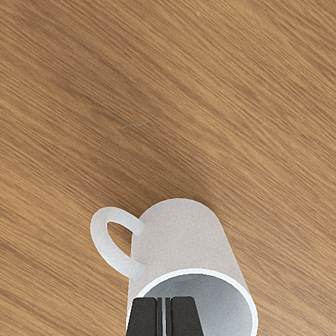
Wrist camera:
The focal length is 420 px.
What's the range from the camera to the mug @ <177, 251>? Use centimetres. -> 23.3
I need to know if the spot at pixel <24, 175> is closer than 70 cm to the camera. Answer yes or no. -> yes
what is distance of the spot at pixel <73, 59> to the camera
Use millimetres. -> 278
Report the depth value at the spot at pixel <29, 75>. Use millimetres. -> 280
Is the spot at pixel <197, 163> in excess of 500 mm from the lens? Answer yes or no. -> no
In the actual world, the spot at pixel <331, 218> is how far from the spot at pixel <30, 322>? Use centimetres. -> 25.3
